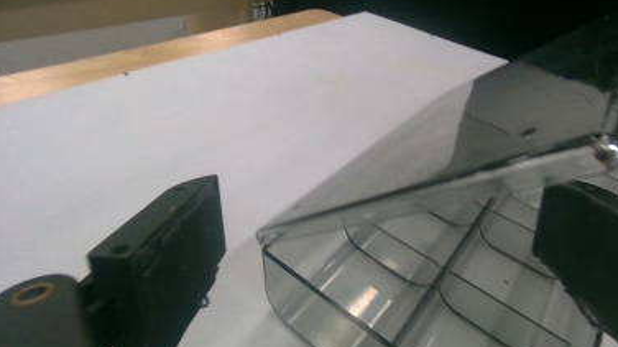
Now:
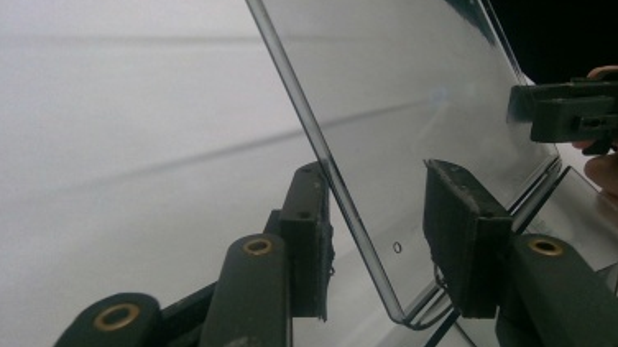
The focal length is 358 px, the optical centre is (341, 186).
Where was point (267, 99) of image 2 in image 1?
[233, 171]
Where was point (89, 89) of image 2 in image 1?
[105, 212]
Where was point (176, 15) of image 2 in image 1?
[156, 134]
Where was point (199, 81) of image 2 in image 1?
[180, 177]
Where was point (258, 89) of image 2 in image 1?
[226, 166]
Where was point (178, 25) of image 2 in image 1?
[158, 141]
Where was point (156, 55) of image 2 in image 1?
[146, 170]
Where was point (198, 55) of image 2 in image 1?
[176, 158]
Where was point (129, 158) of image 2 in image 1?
hidden
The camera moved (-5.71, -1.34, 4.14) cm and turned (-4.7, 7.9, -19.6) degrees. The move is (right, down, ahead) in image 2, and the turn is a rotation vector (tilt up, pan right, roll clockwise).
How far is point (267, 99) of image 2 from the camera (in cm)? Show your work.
Same point in image 1: (233, 171)
Lens distortion: small
Without the rotation = (233, 171) rotated by (4.7, -7.9, 19.6) degrees = (193, 94)
Parallax in x = 193 - 267 = -74 px
Pixels from centre = 193 - 341 = -148 px
Depth = (focal length * move right - pixels from centre * move ahead) / parallax = (358 * (-5.71) - (-148) * 4.14) / (-74) = (-2044.18 - (-612.72)) / (-74) = -1431.46 / (-74) = 19.3 cm
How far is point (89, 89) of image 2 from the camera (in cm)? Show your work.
Same point in image 1: (105, 212)
Lens distortion: small
Without the rotation = (105, 212) rotated by (4.7, -7.9, 19.6) degrees = (36, 85)
Parallax in x = 36 - 89 = -53 px
Pixels from centre = 36 - 341 = -305 px
Depth = (focal length * move right - pixels from centre * move ahead) / parallax = (358 * (-5.71) - (-305) * 4.14) / (-53) = (-2044.18 - (-1262.7)) / (-53) = -781.48 / (-53) = 14.7 cm
